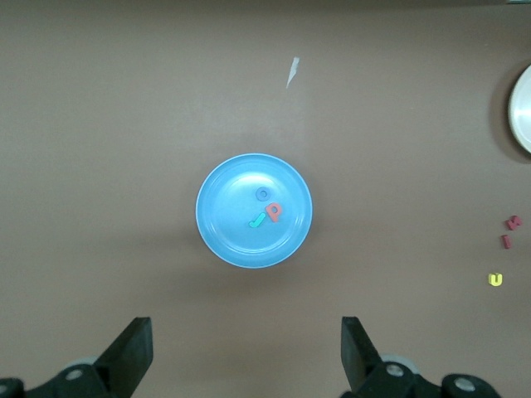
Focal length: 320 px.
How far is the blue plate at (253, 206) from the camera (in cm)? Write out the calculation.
Actual size ≈ 19.8 cm
Edges: (196, 211), (312, 211)
Apparent size = 312 - 196 = 116 px
Depth = focal length × actual size / apparent size = 320 × 19.8 / 116 = 54.6 cm
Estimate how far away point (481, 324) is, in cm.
63.9
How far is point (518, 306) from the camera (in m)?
0.65
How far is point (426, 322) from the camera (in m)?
0.63
